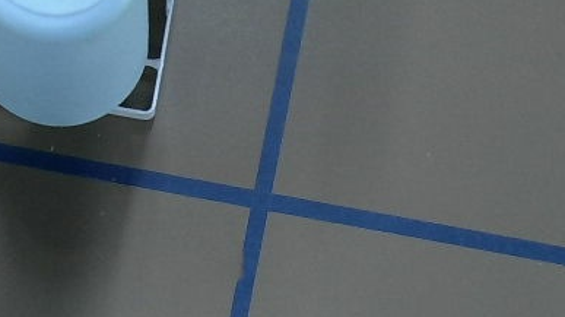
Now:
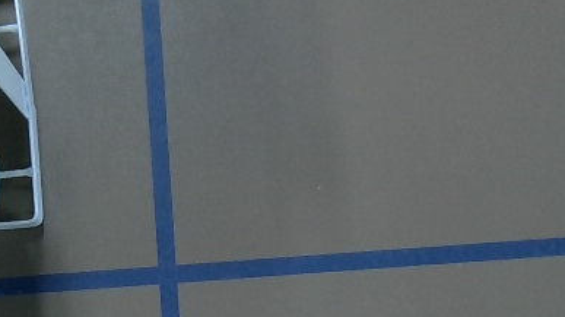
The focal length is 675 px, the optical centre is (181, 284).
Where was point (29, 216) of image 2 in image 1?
[146, 109]
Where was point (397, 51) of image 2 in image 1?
[540, 40]
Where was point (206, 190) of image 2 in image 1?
[319, 128]
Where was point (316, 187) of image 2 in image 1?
[425, 153]
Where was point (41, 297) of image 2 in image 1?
[134, 190]
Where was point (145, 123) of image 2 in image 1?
[277, 45]
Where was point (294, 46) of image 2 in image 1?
[442, 7]
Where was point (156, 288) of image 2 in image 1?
[247, 211]
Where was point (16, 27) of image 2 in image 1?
out of view
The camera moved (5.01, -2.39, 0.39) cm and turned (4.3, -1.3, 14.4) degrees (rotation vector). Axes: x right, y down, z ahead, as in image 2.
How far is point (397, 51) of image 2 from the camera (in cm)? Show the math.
Same point in image 1: (540, 40)
Lens distortion: small
Without the rotation = (540, 40) rotated by (-4.3, 1.3, -14.4) degrees = (484, 12)
Shift in x = 484 − 397 = 87 px
Pixels from centre = 484 − 181 = 303 px
Depth = (focal length × move right − pixels from centre × move ahead) ÷ shift = (675 × 5.01 − 303 × 0.39) ÷ 87 = (3381.75 − 118.17) ÷ 87 = 3263.58 ÷ 87 = 37.5 cm
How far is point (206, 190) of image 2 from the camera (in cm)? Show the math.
Same point in image 1: (319, 128)
Lens distortion: small
Without the rotation = (319, 128) rotated by (-4.3, 1.3, -14.4) degrees = (296, 149)
Shift in x = 296 − 206 = 90 px
Pixels from centre = 296 − 181 = 115 px
Depth = (focal length × move right − pixels from centre × move ahead) ÷ shift = (675 × 5.01 − 115 × 0.39) ÷ 90 = (3381.75 − 44.85) ÷ 90 = 3336.9 ÷ 90 = 37.1 cm
